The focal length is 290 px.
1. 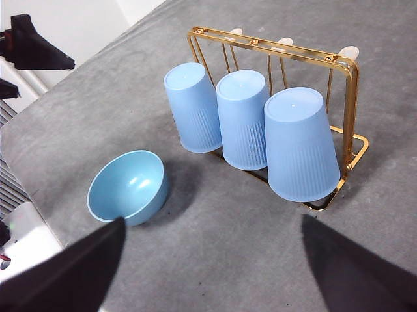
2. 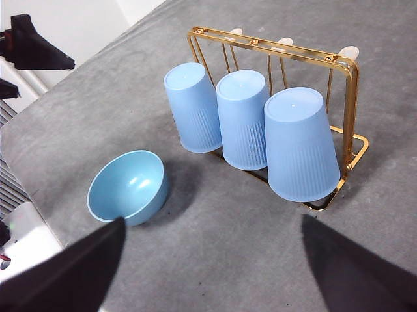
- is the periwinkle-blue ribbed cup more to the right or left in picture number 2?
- Right
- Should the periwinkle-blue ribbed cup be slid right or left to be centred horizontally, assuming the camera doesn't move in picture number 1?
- Left
